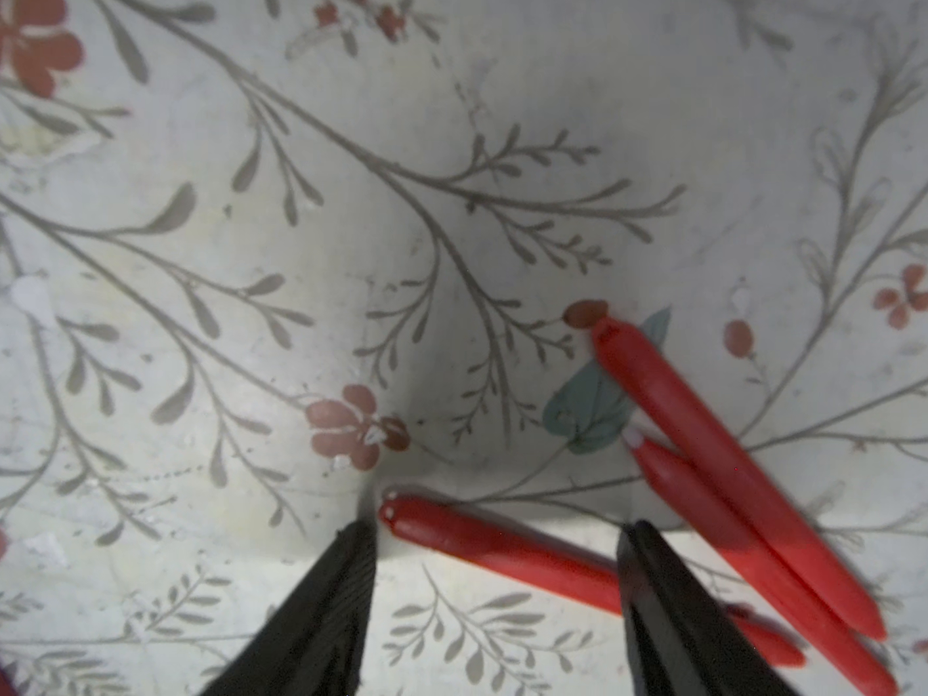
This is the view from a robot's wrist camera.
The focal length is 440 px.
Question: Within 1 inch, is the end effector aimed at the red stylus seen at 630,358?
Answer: No.

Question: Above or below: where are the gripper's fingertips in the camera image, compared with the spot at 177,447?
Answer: Below.

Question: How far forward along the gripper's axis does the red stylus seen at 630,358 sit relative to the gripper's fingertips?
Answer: Approx. 0.6 centimeters.

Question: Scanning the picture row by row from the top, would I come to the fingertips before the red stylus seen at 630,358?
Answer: No.

